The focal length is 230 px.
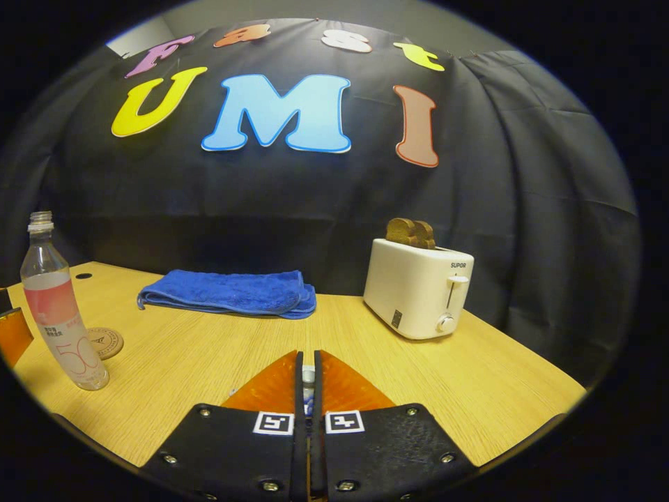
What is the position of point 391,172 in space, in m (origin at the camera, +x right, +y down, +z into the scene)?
(0.149, -0.221, 0.514)

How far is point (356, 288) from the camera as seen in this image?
0.550 m

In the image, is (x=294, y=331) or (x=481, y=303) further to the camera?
(x=481, y=303)

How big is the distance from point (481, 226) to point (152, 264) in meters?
0.926

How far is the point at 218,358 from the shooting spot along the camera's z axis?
222 mm

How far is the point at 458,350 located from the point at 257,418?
35.4 cm

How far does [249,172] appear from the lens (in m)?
0.443

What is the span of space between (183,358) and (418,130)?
0.756 metres

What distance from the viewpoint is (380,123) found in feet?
1.591

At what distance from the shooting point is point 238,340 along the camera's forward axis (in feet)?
0.899

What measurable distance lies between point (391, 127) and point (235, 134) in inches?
15.58

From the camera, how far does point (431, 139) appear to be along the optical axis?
524mm

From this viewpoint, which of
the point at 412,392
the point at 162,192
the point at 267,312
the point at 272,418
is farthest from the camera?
the point at 162,192

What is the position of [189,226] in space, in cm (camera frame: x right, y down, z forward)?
(-34.0, -7.0, 44.1)

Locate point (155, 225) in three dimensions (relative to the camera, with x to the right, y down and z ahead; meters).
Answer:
(-0.439, -0.077, 0.418)

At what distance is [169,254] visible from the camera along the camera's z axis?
1.468ft

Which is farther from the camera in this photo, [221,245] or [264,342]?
[221,245]

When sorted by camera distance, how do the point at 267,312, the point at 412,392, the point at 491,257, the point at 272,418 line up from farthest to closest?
the point at 491,257 > the point at 267,312 > the point at 412,392 > the point at 272,418

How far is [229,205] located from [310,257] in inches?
9.16

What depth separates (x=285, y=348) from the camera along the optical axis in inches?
10.88

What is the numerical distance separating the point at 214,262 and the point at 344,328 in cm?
34.8

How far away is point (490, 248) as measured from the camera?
53.2 centimetres

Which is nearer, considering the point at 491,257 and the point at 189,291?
the point at 189,291
